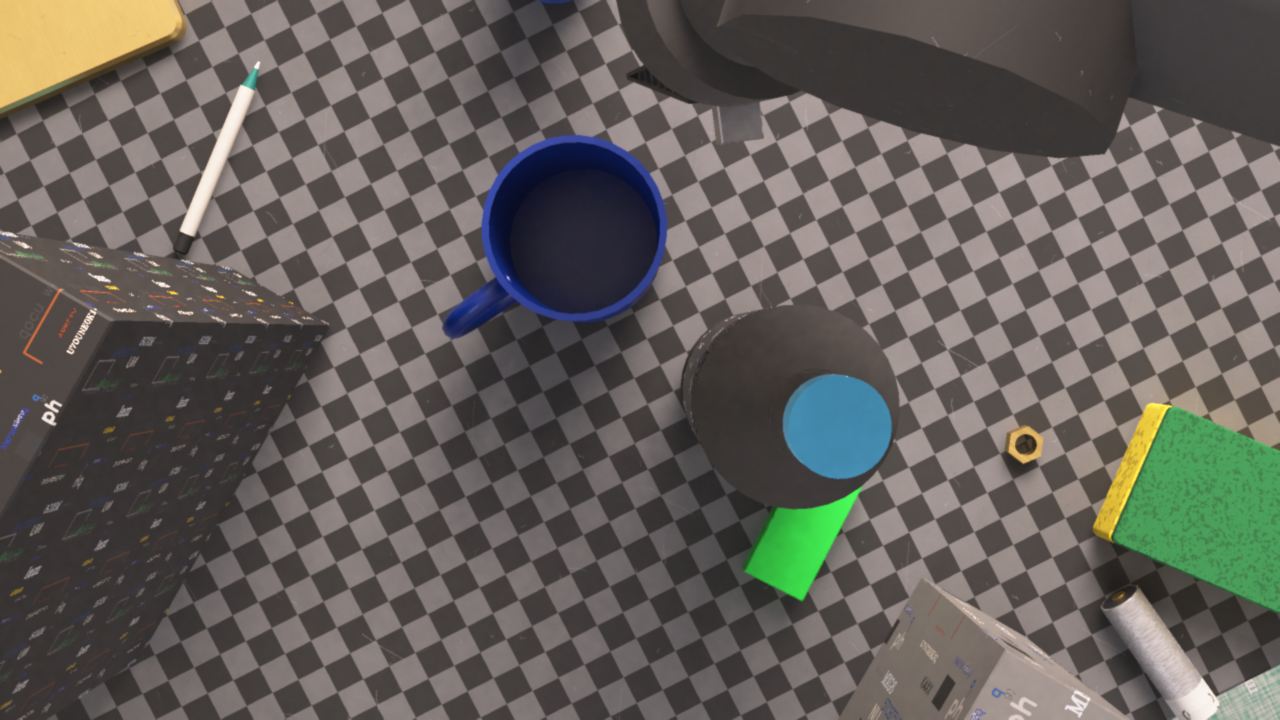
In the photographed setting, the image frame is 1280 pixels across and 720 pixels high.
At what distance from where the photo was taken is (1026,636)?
725mm

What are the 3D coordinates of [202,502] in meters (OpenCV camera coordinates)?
(-0.201, 0.065, 0.665)

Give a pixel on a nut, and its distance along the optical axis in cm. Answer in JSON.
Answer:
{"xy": [1034, 448], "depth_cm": 71.8}

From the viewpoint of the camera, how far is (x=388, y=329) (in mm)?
722

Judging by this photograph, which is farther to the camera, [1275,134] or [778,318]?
[778,318]

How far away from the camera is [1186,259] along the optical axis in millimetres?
721

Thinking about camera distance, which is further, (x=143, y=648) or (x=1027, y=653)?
(x=143, y=648)

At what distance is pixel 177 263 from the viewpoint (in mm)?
623

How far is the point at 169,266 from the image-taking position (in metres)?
0.600

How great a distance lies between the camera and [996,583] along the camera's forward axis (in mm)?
724

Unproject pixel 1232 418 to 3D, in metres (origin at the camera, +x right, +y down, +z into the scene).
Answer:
(0.295, 0.029, 0.723)

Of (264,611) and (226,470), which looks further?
(264,611)

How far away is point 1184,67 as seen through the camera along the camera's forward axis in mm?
311

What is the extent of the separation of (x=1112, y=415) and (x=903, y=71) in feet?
1.479

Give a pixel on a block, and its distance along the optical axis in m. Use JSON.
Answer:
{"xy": [796, 545], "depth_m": 0.706}

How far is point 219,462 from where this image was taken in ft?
2.144

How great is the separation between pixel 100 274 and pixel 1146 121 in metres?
0.500

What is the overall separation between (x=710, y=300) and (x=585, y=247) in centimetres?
6.7

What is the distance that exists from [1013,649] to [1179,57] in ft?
1.082
